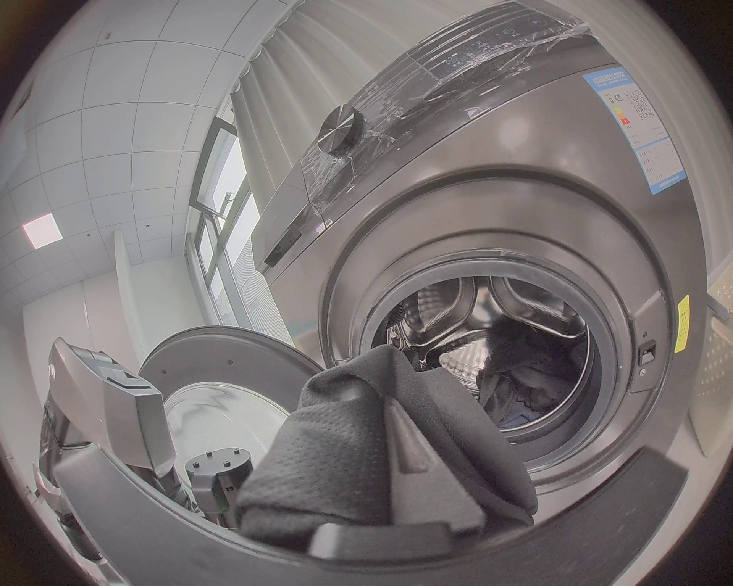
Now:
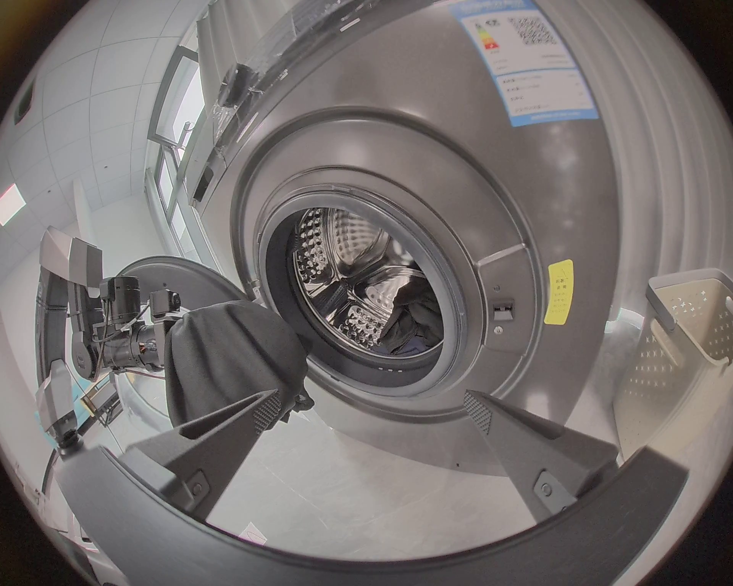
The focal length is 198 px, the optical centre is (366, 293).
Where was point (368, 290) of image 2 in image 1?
[442, 358]
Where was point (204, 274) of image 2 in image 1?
[279, 351]
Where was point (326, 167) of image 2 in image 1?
[486, 231]
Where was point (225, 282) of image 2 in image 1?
[308, 362]
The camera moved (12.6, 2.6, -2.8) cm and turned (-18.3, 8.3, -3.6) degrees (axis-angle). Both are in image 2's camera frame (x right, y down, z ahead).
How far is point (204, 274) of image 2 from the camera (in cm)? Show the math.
In image 1: (279, 351)
Lens distortion: too large to triangulate
Estimated depth ≈ 29.6 cm
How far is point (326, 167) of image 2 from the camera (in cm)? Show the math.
In image 1: (486, 231)
Lens distortion: too large to triangulate
Estimated depth ≈ 17.0 cm
